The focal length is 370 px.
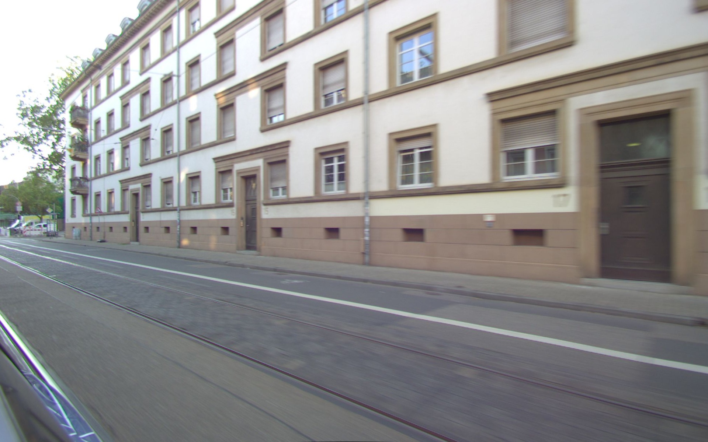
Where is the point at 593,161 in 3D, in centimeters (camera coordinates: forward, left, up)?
(824, -549, 128)

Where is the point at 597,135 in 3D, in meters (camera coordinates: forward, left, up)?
(8.30, -5.62, 1.85)

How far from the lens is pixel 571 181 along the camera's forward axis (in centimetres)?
852

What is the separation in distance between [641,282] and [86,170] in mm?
41316

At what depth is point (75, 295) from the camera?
26.5 feet

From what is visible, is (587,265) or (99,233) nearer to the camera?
(587,265)

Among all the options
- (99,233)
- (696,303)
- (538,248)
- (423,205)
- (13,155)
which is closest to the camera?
(696,303)

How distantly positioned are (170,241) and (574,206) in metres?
21.5

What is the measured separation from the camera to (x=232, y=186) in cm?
1811

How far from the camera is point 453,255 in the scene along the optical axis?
34.3ft

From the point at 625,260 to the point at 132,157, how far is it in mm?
29446

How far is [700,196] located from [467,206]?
15.3 ft

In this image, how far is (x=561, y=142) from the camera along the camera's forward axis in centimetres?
866

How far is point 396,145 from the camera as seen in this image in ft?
39.1

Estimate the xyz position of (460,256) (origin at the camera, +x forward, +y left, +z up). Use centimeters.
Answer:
(1030, -314, -100)

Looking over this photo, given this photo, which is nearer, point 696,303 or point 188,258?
point 696,303

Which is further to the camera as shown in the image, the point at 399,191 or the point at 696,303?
the point at 399,191

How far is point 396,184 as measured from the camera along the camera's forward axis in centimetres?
1189

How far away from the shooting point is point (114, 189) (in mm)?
29590

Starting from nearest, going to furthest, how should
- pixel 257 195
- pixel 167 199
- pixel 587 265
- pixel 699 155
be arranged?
1. pixel 699 155
2. pixel 587 265
3. pixel 257 195
4. pixel 167 199

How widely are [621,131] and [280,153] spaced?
11645mm

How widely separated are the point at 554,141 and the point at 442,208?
324 cm

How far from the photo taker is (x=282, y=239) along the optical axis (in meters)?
15.5
